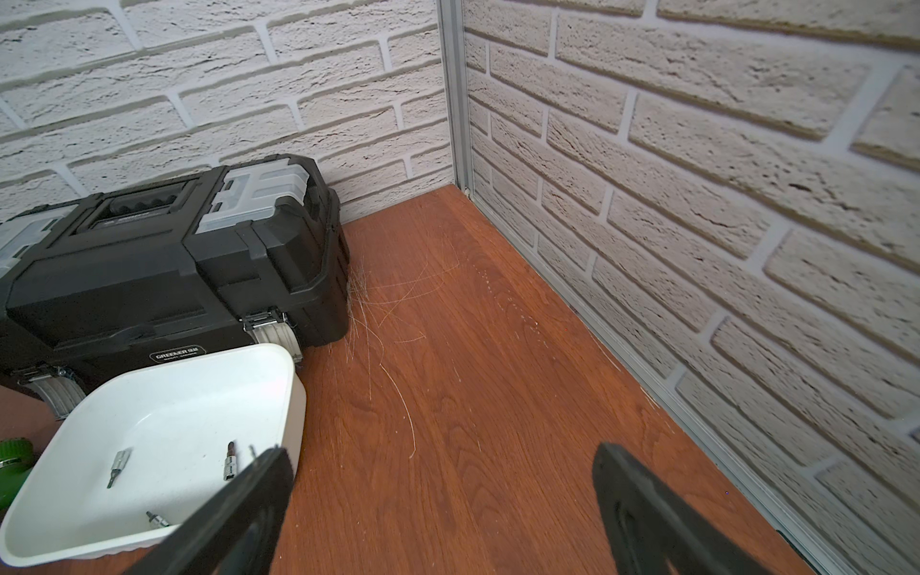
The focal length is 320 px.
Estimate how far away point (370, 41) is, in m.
0.501
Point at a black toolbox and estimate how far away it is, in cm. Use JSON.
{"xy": [196, 264], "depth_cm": 31.8}
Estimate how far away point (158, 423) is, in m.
0.383
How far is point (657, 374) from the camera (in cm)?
39.0
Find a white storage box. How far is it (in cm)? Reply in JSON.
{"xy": [174, 410], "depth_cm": 38.8}
